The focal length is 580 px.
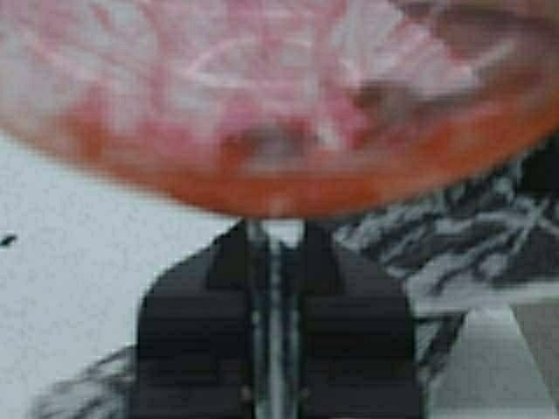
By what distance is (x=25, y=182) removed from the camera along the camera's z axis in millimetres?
337

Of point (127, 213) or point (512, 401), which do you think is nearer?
point (512, 401)

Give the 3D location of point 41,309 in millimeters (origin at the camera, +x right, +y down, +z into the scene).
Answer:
(-110, 38, 265)

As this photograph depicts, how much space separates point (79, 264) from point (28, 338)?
4.1 centimetres

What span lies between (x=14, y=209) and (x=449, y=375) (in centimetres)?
24.8

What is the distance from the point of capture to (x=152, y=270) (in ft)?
0.905

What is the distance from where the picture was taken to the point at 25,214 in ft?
1.058

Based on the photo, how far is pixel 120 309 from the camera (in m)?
0.255

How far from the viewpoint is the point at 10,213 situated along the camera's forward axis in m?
0.326

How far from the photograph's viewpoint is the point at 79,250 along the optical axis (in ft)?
0.940

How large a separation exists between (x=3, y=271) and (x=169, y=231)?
0.291 feet

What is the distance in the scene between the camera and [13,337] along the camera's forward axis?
0.264m

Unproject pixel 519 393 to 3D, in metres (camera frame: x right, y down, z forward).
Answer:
(0.089, 0.062, 0.217)

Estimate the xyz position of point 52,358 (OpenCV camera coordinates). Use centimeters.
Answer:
(-9.8, 5.6, 24.7)

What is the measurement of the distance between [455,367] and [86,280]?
6.57 inches

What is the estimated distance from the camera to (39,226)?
12.28 inches

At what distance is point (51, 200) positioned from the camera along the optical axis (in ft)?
1.052

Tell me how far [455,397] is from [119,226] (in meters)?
0.180

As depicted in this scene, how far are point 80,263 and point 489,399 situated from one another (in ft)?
0.626
